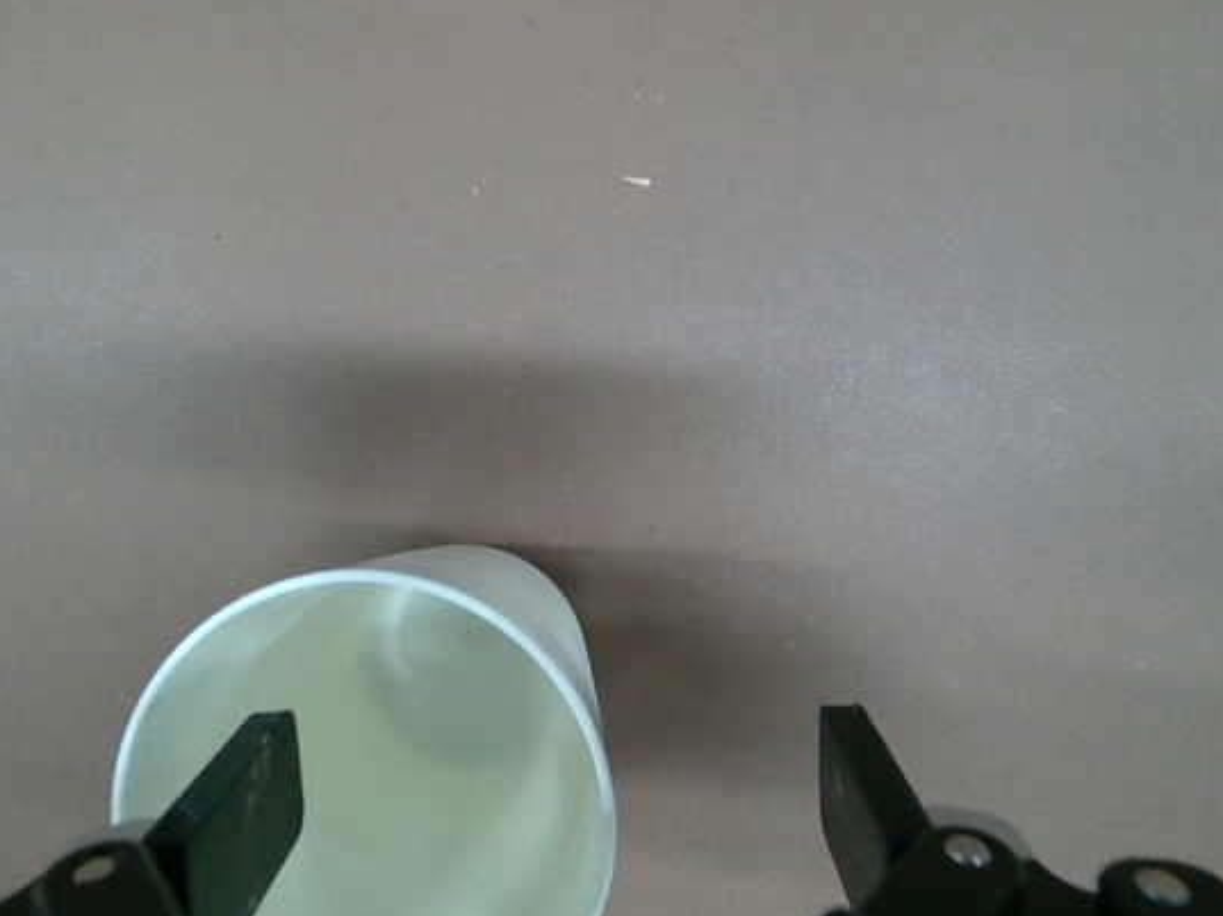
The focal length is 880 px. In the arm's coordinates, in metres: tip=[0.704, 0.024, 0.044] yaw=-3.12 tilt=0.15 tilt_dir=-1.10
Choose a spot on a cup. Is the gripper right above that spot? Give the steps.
Cup: pixel (433, 675)
Spot straight below the gripper: (579, 665)
Gap right in the image ≈ -0.036 m
Gap up in the image ≈ -0.005 m
Image right, in the arm's axes = (cos(yaw), sin(yaw)) = (cos(-3.12), sin(-3.12)) = (-1.000, -0.022)
Image up, in the arm's axes = (-sin(yaw), cos(yaw)) = (0.022, -1.000)
Move = gap right × image right + gap up × image up = -0.036 × (-1.000, -0.022) + (-0.005) × (0.022, -1.000) = (0.036, 0.006) m
Goal = tip + move = (0.704, 0.024) + (0.036, 0.006) = (0.740, 0.030) m
Distance to move = √(0.036² + 0.006²) = 0.036 m
Lined up (within 0.02 m)? 0.036 ≥ 0.02, so no
